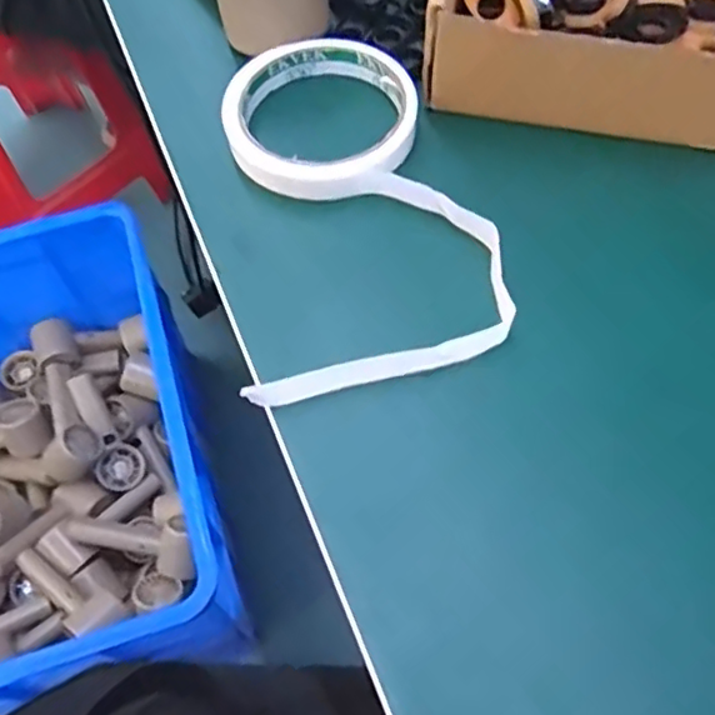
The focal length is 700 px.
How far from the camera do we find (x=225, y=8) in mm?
364

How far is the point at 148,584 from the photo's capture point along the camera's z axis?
0.779 metres

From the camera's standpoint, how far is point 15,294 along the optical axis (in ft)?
2.810

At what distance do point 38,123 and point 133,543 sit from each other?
2.876 feet

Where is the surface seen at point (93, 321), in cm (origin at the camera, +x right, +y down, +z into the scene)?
(-35.2, -4.7, 93.0)

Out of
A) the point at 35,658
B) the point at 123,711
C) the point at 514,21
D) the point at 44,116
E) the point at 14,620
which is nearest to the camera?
the point at 514,21

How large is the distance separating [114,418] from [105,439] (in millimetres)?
32

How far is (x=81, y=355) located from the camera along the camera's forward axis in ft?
3.090

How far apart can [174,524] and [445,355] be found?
2.004ft

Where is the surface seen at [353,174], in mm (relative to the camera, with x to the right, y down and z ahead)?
(-2, -84, 319)

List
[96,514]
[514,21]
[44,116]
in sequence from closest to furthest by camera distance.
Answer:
[514,21], [96,514], [44,116]

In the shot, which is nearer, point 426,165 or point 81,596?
point 426,165

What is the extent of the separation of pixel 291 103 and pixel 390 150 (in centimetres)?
7.8

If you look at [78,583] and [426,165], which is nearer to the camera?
[426,165]

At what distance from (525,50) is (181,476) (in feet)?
1.573

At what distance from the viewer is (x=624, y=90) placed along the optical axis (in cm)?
33.4

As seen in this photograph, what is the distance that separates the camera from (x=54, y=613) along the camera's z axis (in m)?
0.788

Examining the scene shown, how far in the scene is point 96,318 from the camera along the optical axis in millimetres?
920

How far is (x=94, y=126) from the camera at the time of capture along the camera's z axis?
4.257 feet

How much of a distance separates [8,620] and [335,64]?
27.79 inches

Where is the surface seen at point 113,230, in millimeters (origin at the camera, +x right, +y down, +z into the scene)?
(-286, -149, 820)

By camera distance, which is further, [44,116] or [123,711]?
[44,116]

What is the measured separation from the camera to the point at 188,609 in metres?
0.597
